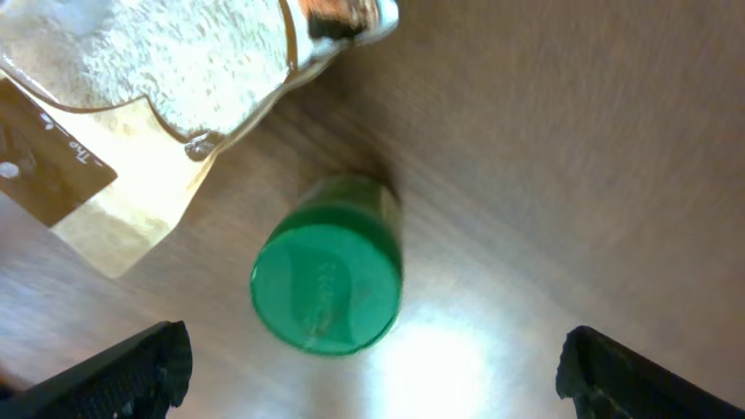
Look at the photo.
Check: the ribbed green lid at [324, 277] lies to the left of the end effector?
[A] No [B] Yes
B
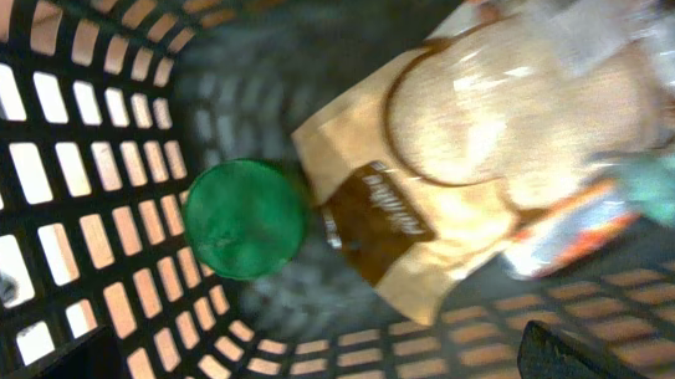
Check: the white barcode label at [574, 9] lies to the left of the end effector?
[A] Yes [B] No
B
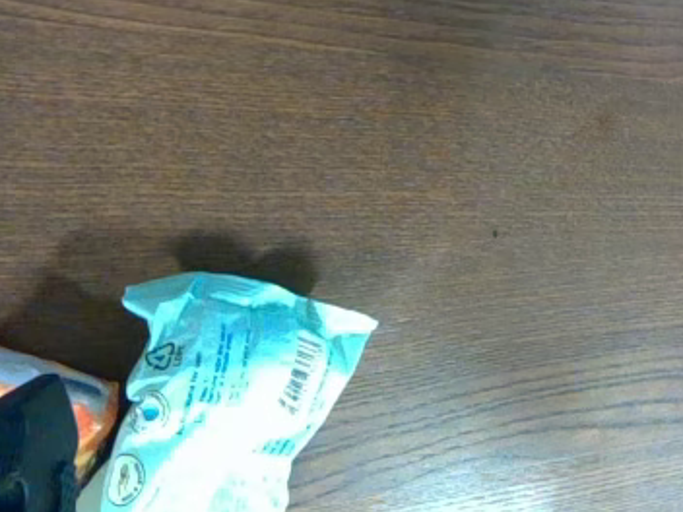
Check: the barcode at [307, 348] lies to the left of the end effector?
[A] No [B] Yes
B
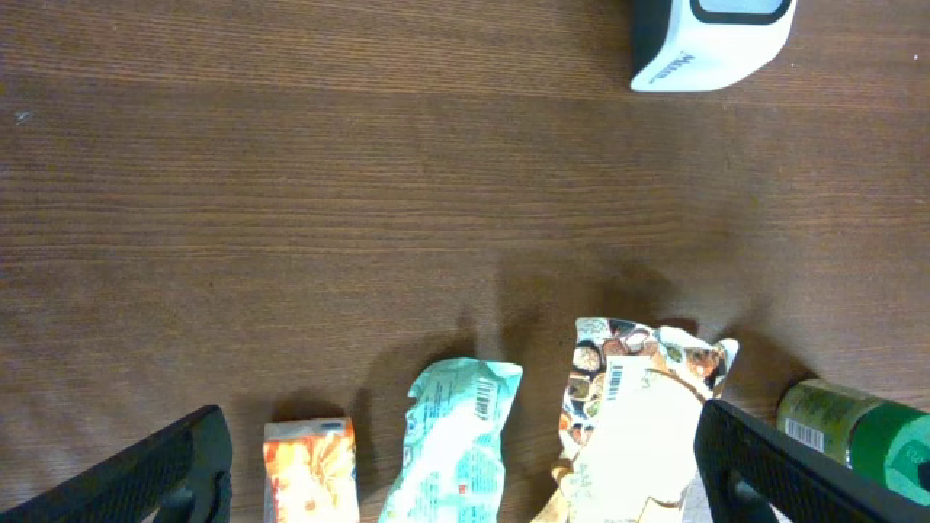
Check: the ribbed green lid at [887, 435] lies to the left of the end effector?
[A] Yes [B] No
B
